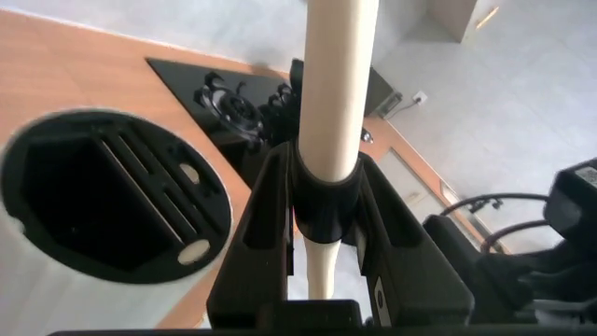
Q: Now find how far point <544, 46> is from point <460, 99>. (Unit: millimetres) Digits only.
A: 555
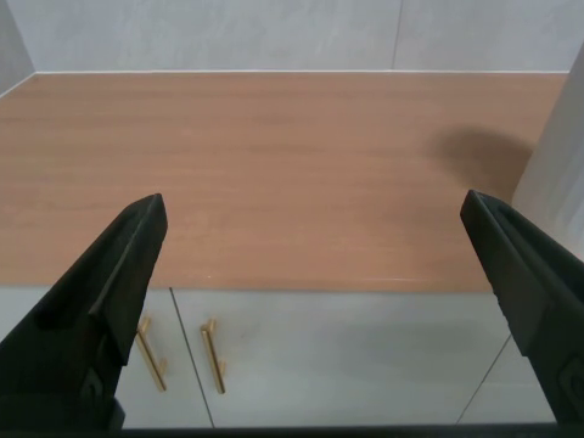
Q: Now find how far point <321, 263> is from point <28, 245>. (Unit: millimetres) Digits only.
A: 334
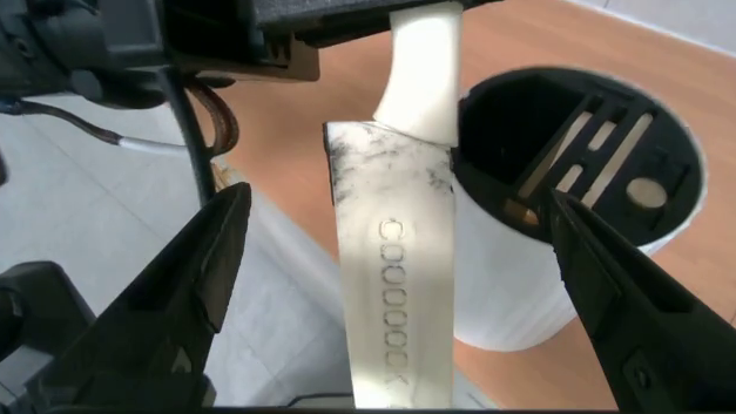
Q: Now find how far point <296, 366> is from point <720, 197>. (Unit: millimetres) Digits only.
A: 1095
